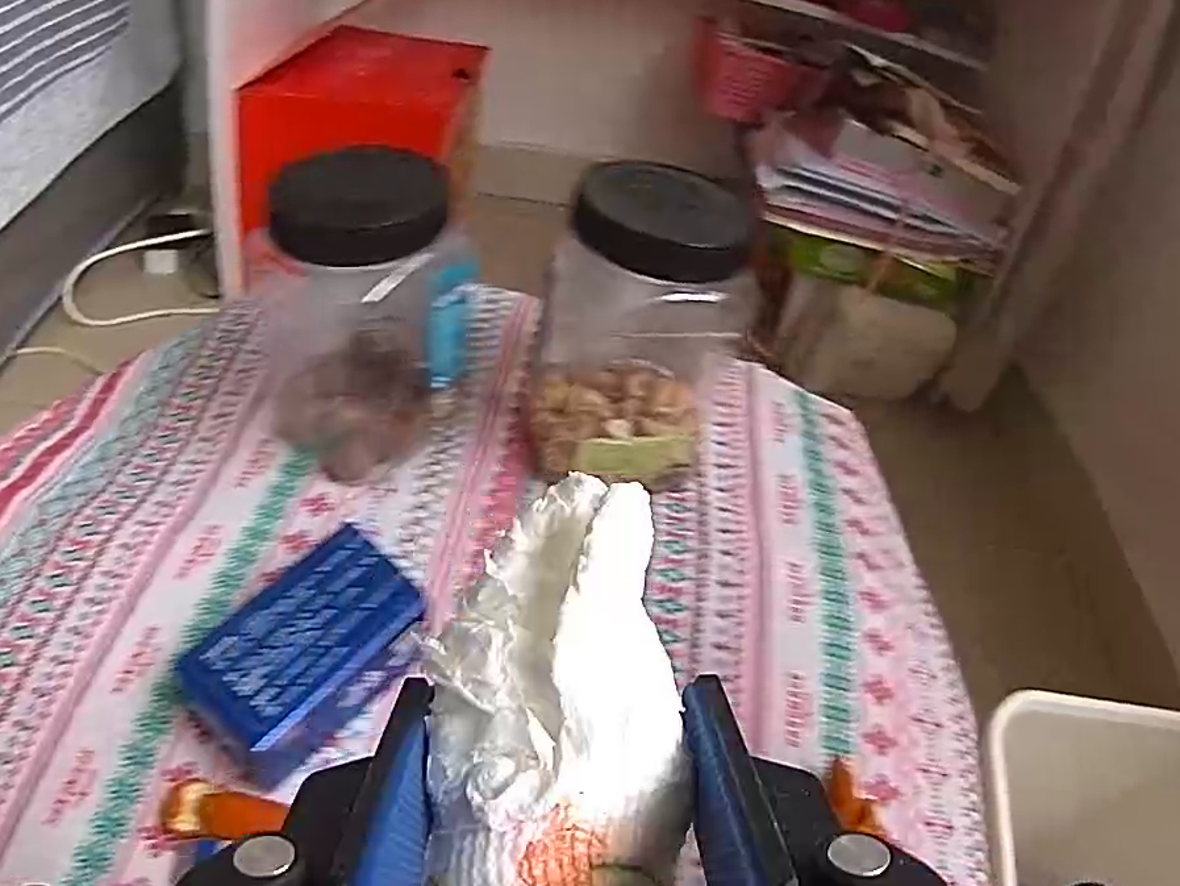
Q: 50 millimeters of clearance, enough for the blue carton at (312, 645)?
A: No
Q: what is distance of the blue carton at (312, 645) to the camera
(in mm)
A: Depth: 323 millimeters.
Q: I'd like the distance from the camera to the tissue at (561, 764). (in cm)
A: Approximately 10.0 centimeters.
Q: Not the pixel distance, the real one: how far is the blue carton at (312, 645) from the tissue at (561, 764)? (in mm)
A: Approximately 248 millimeters.
